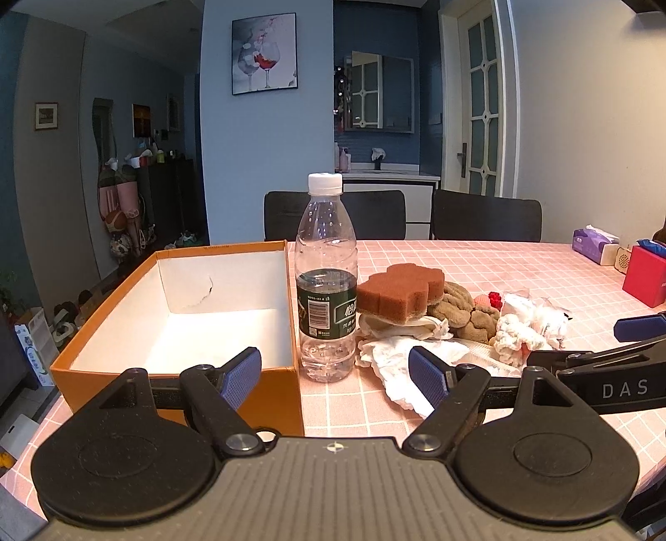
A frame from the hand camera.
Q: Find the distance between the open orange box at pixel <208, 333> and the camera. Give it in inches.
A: about 16.5 inches
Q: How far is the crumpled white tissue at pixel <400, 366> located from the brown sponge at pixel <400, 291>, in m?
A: about 0.081 meters
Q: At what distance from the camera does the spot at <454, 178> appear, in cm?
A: about 207.2 centimeters
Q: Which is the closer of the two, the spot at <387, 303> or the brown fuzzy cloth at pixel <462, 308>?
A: the spot at <387, 303>
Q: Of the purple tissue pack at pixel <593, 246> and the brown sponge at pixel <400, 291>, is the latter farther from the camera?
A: no
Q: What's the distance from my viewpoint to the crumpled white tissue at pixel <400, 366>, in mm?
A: about 322 millimeters
